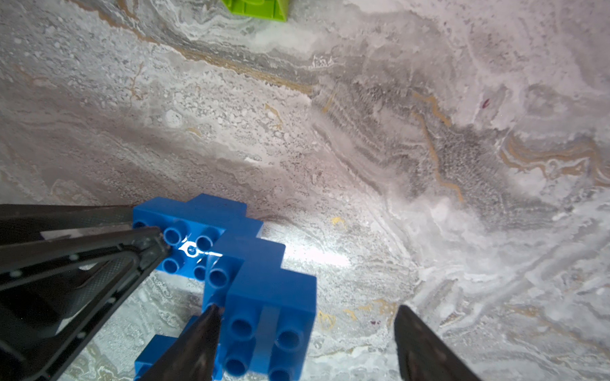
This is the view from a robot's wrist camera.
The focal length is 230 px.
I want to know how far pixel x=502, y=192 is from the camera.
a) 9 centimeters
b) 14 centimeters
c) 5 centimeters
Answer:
b)
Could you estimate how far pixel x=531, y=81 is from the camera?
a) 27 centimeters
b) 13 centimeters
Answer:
b)
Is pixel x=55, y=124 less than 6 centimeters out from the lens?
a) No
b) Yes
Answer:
a)
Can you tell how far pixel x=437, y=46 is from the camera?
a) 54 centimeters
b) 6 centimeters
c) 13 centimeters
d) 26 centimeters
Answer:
c)
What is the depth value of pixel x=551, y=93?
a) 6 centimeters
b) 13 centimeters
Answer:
b)
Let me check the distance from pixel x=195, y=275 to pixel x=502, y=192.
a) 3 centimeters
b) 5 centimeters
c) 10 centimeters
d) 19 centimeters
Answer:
d)
